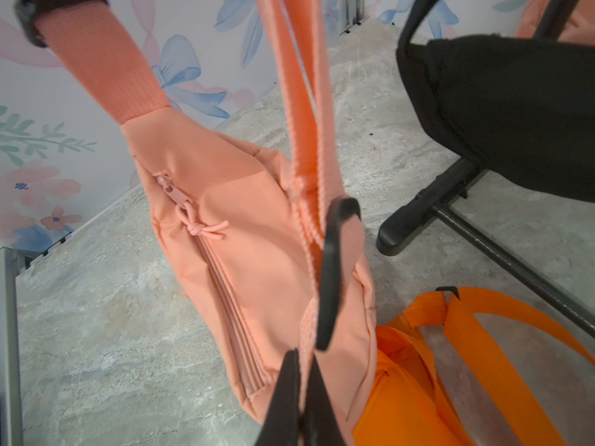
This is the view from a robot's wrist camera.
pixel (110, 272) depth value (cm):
34
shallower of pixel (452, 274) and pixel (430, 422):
pixel (430, 422)
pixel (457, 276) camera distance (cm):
24
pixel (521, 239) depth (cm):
24
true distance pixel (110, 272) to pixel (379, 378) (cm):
35
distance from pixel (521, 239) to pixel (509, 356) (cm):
11
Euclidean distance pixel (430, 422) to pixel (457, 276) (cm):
12
